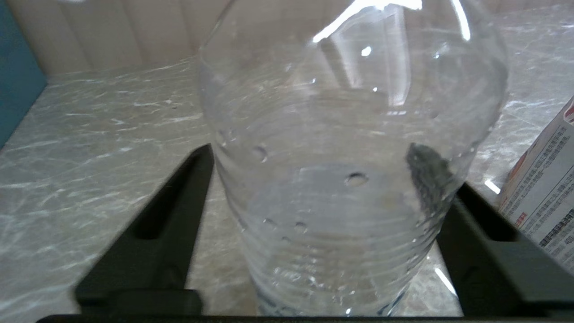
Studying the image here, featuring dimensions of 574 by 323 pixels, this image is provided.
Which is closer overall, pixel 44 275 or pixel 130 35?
pixel 44 275

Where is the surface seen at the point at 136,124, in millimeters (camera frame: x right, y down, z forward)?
(-173, -46, 335)

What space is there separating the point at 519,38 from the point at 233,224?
58.1cm

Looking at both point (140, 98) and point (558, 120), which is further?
point (140, 98)

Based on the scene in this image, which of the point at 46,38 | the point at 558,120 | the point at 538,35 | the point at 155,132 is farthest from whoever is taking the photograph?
the point at 538,35

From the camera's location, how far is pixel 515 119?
305 mm

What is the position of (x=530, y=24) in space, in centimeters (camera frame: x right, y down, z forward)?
(46.4, -27.0, 56.1)

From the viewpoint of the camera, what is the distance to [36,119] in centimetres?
35.4

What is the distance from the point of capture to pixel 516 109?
322 millimetres

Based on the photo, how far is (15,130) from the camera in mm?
332

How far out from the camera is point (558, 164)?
0.540 feet

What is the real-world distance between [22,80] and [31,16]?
8.2 centimetres

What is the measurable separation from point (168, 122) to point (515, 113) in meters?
0.379

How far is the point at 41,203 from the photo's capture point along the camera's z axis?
24.2 cm

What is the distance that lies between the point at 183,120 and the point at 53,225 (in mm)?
161

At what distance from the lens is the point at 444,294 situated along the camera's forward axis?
0.551ft

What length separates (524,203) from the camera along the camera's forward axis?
18.7 centimetres
